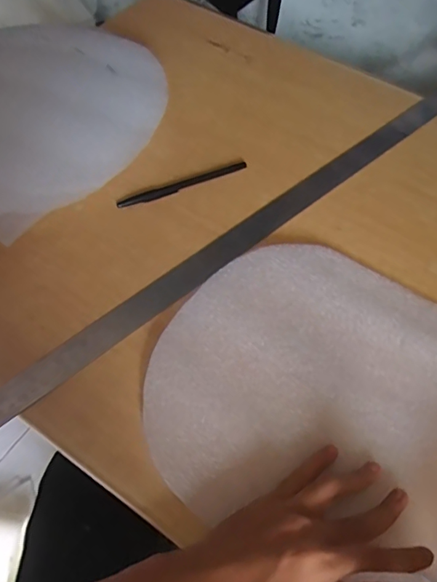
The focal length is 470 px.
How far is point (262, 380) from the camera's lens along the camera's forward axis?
0.38 m

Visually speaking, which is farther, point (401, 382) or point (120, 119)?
point (120, 119)

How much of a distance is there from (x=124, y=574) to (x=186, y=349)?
0.16 metres

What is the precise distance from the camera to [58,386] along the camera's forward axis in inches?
14.92

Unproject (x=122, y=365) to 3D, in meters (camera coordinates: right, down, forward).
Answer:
(-0.081, 0.062, 0.391)

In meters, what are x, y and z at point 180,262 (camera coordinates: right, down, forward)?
(-0.036, -0.028, 0.448)

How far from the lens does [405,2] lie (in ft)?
2.55

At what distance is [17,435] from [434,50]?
3.786 feet

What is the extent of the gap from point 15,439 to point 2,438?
2.8cm

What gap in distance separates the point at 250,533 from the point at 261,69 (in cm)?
54.2

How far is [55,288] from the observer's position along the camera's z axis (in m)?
0.44

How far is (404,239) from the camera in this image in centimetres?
47.2

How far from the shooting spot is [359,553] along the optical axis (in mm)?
283

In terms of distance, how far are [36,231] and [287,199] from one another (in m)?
0.26

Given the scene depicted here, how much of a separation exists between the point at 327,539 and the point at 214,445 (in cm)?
10.5

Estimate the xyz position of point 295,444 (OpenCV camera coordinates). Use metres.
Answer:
(0.059, 0.118, 0.358)

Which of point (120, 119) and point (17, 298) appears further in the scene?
point (120, 119)

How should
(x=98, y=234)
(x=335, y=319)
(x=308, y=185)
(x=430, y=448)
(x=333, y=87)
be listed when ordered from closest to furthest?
(x=430, y=448)
(x=335, y=319)
(x=98, y=234)
(x=308, y=185)
(x=333, y=87)

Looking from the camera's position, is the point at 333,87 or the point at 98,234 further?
the point at 333,87

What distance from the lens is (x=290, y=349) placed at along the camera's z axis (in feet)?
1.30

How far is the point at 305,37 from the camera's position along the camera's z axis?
0.94 m

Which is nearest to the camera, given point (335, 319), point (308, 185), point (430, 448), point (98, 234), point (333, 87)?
point (430, 448)

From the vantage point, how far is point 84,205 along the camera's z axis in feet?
1.56
